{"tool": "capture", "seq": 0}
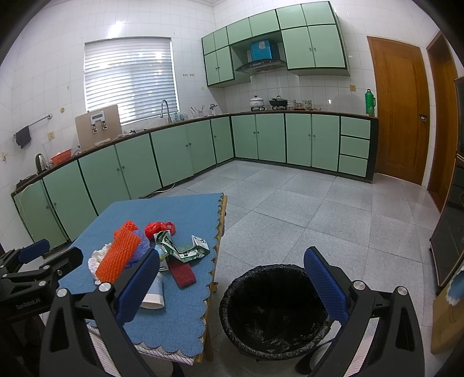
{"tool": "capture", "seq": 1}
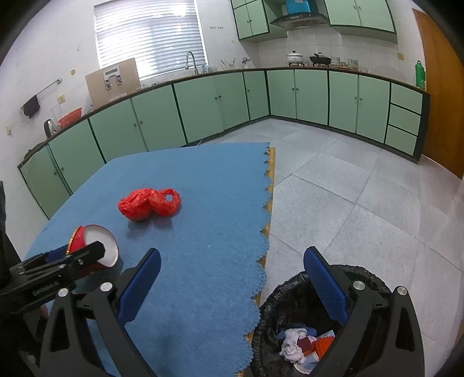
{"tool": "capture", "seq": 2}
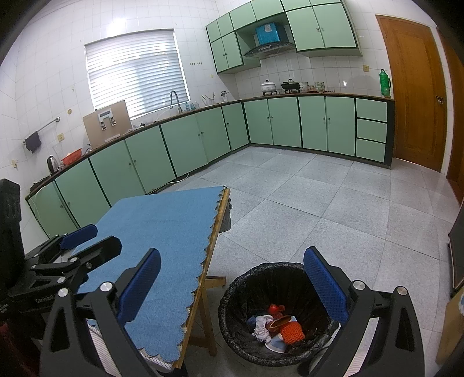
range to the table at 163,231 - 0.5 m
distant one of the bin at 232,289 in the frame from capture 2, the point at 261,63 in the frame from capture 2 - the point at 261,63 in the frame from capture 2
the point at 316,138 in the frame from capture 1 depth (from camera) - 1.6 m
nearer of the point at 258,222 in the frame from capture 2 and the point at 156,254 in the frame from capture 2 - the point at 156,254 in the frame from capture 2
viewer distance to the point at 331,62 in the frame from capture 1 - 1.3 m
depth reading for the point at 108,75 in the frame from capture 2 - 1.4 m
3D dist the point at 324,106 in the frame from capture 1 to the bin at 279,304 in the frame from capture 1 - 2.1 m
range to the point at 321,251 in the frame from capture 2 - 0.9 m
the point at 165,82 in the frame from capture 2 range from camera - 2.0 m
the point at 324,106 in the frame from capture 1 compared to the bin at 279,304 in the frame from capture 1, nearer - the bin at 279,304 in the frame from capture 1
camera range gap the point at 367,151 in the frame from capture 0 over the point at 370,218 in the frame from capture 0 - 0.4 m
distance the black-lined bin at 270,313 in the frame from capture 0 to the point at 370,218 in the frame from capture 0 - 1.1 m
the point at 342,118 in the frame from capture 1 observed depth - 1.6 m
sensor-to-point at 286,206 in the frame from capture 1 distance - 0.9 m
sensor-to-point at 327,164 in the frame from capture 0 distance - 1.9 m
